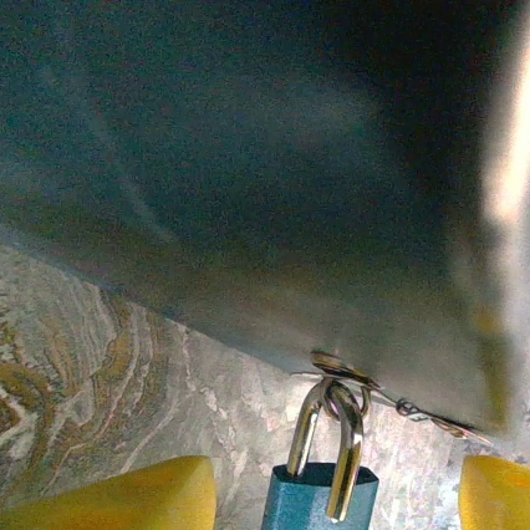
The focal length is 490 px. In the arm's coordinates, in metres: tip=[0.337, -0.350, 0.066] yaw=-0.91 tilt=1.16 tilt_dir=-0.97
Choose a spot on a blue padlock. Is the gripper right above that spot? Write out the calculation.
Blue padlock: at (312, 529)
Spot straight below the gripper: (141, 411)
Offset right in the image ≈ -0.001 m
Offset up in the image ≈ -0.016 m
Image right, in the arm's axes = (cos(yaw), sin(yaw)) = (cos(-0.91), sin(-0.91)) = (0.614, -0.790)
Image up, in the arm's axes = (-sin(yaw), cos(yaw)) = (0.790, 0.614)
Move = offset right × image right + offset up × image up = -0.001 × (0.614, -0.790) + (-0.016) × (0.790, 0.614) = (-0.013, -0.009) m
Target = tip + move = (0.337, -0.350) + (-0.013, -0.009) = (0.324, -0.359) m
Distance to move = √((-0.013)² + (-0.009)²) = 0.016 m
Lined up (within 0.02 m)? 0.016 < 0.02, so yes
